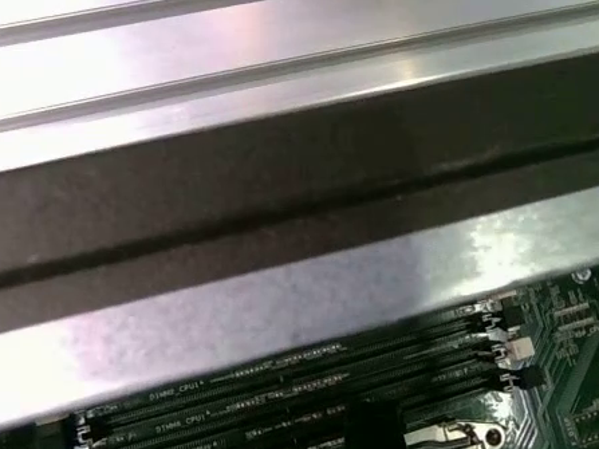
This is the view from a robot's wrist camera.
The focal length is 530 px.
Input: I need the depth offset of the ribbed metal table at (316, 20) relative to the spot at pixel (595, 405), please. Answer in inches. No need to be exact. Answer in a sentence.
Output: The ribbed metal table at (316, 20) sits deeper in the scene than the spot at pixel (595, 405), by 2 inches.
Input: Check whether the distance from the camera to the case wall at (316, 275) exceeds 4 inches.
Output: No
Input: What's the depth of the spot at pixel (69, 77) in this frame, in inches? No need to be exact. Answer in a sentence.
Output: The spot at pixel (69, 77) lies at roughly 9 inches from the camera.
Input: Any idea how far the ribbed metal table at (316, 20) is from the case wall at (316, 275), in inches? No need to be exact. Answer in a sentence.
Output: The straight-line distance between the ribbed metal table at (316, 20) and the case wall at (316, 275) is 8 inches.
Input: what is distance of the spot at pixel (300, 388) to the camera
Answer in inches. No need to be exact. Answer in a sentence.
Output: The camera is separated from the spot at pixel (300, 388) by 7 inches.
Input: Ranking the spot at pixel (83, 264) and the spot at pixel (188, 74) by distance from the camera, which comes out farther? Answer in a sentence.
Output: Of the spot at pixel (83, 264) and the spot at pixel (188, 74), the one with the larger depth is the spot at pixel (188, 74).
